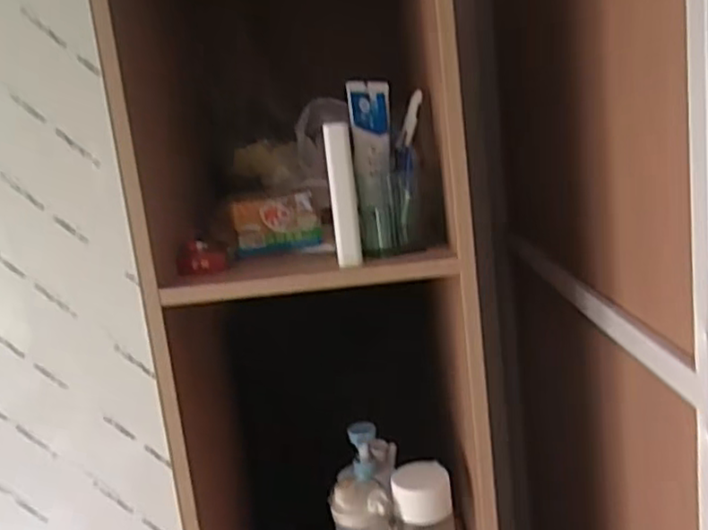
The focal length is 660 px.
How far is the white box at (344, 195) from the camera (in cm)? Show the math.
Opposite edges: (334, 122), (351, 267)
Real size ≈ 15.6 cm
Size in the image = √((351 - 334)² + (267 - 122)²) = 146 px
Depth = focal length × real size / size in the image = 660 × 15.6 / 146 = 70.5 cm
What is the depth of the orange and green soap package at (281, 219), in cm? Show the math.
Opposite edges: (233, 227), (319, 216)
Real size ≈ 11.2 cm
Size in the image = √((319 - 233)² + (227 - 216)²) = 87 px
Depth = focal length × real size / size in the image = 660 × 11.2 / 87 = 85.0 cm
